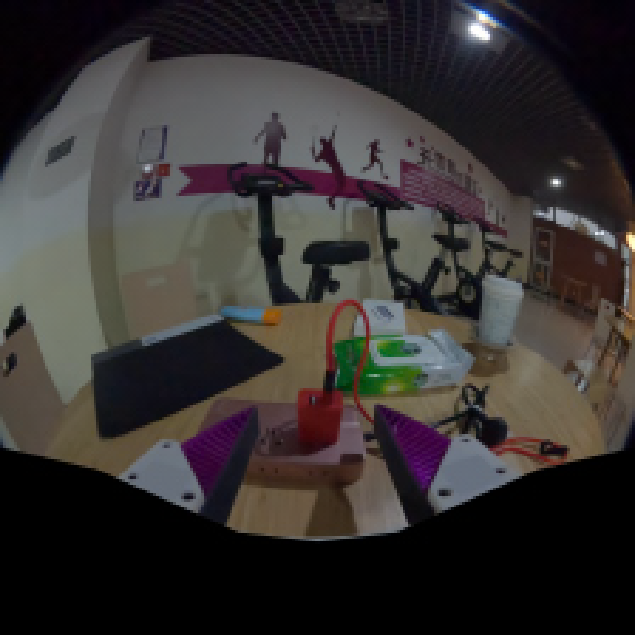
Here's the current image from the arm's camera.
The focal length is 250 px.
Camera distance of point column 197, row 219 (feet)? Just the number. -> 5
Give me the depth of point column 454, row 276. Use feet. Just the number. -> 11
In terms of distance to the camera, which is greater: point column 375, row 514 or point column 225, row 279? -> point column 225, row 279
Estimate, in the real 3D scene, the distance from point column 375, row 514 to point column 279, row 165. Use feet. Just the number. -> 7
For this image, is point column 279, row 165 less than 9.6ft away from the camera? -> Yes
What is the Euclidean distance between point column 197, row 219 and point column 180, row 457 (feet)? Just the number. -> 6
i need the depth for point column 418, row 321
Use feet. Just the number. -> 2
